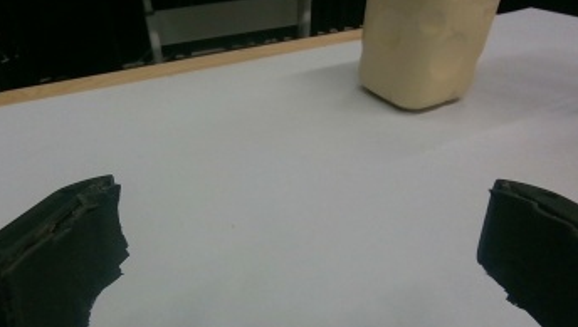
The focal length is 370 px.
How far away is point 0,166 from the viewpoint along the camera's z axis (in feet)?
0.848

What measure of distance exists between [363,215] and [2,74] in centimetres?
146.9

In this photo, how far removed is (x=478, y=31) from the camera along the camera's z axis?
30.5 centimetres

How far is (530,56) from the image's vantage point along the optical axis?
0.451 m

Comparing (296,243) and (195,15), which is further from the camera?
(195,15)

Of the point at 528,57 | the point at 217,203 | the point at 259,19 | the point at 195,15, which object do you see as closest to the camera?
the point at 217,203

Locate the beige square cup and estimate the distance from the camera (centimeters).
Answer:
[425, 41], 29.0 centimeters

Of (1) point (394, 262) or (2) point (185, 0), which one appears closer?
(1) point (394, 262)

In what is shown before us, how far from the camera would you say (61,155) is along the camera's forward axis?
0.271 meters

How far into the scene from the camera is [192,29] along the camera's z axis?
66.46 inches

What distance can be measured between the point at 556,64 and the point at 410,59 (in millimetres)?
237

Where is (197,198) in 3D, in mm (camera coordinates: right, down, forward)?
(-60, 23, 234)

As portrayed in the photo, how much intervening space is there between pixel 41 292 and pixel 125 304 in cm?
12.6

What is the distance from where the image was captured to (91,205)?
7.3 cm

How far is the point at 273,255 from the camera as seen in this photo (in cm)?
19.7

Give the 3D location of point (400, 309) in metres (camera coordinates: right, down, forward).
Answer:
(0.052, 0.069, 0.173)

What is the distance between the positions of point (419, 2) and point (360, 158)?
0.124 meters

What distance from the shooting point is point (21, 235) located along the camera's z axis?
0.059 metres
